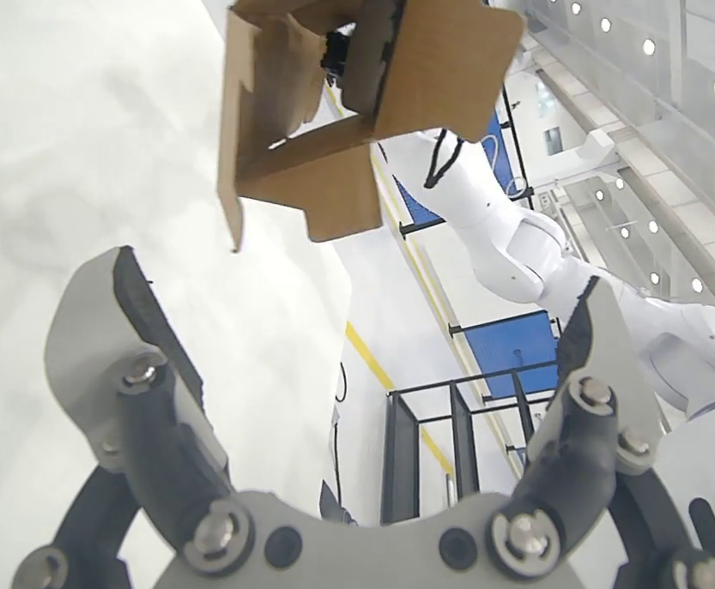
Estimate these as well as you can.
Operator: Which lies at the greater depth: the spot at pixel x=311, y=587 or the spot at pixel x=115, y=278? Return JSON.
Robot: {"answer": "spot at pixel x=115, y=278"}
Operator: How far back from the lens is the spot at pixel x=611, y=394, in meters? Return JSON.
Robot: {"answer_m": 0.083}
Operator: Find the depth of the spot at pixel x=529, y=139. Report lengths in meters. Return JSON.
Robot: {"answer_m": 5.529}
Operator: Is it the spot at pixel x=490, y=344 or the spot at pixel x=667, y=324 that's closer to the camera? Return JSON.
Robot: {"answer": "spot at pixel x=667, y=324"}
Operator: quick q: the spot at pixel x=477, y=320 under 3m from the cam? Return JSON.
Robot: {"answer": false}
Operator: Next, the distance between the spot at pixel x=611, y=394 and the spot at pixel x=529, y=139. Report lengths in meters. Return JSON.
Robot: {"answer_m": 6.343}
